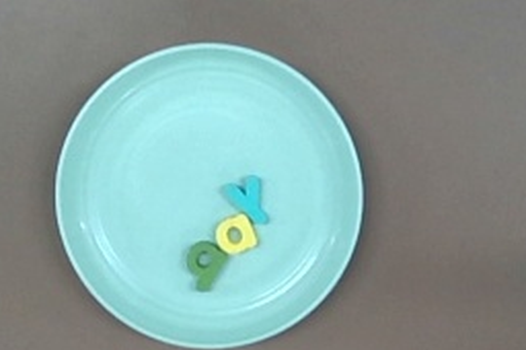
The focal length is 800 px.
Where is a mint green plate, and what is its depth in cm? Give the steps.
Location: (196, 118)
Opposite edges: (56, 195), (362, 195)
Span in pixels = 362 − 56 = 306 px
Actual span ≈ 19.9 cm
Distance = focal length × actual span ÷ span in pixels = 800 × 19.9 ÷ 306 = 52.0 cm
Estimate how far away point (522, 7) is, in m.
0.511
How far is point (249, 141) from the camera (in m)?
0.526
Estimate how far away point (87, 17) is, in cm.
51.7
